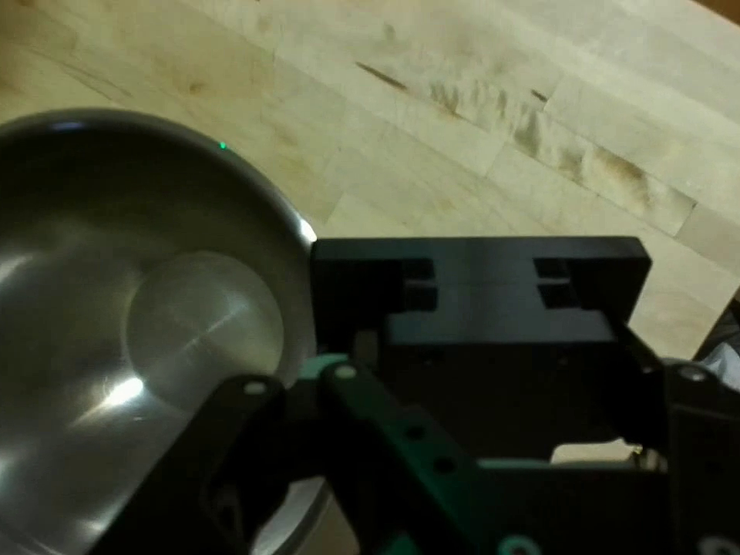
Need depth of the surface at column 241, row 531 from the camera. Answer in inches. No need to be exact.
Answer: 4 in
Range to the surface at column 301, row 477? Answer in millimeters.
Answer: 119 mm
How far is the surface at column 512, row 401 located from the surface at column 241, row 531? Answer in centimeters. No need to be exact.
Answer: 8 cm
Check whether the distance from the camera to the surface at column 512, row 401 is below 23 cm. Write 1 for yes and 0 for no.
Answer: 1
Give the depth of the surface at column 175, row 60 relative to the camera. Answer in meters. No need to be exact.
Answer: 0.34 m
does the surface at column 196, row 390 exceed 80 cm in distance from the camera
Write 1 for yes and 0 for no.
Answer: 0
